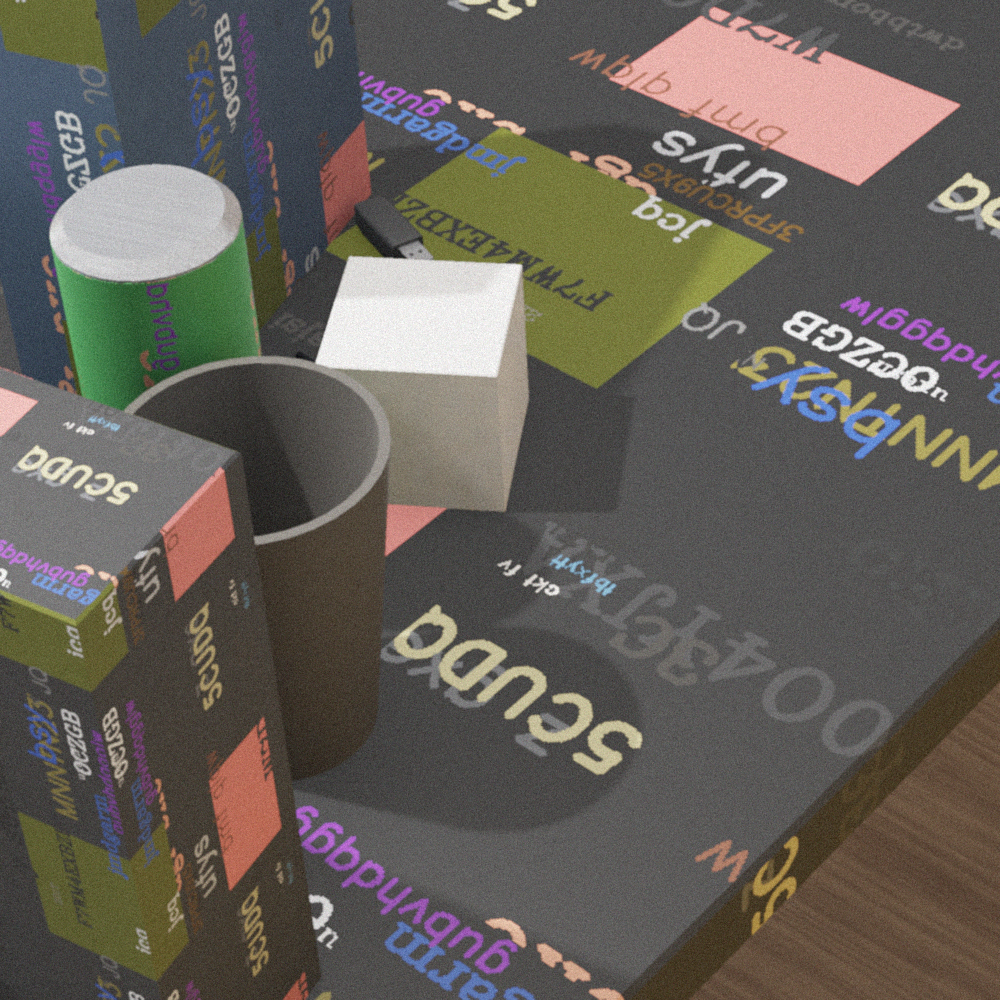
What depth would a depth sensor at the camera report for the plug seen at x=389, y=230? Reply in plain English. Close to 88.2 cm.
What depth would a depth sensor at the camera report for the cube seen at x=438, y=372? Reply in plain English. Close to 75.0 cm.
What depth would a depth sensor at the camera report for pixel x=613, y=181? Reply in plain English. Close to 91.7 cm.
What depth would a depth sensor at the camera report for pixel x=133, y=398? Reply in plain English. Close to 69.6 cm.
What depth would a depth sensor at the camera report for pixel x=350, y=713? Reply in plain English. Close to 69.7 cm.
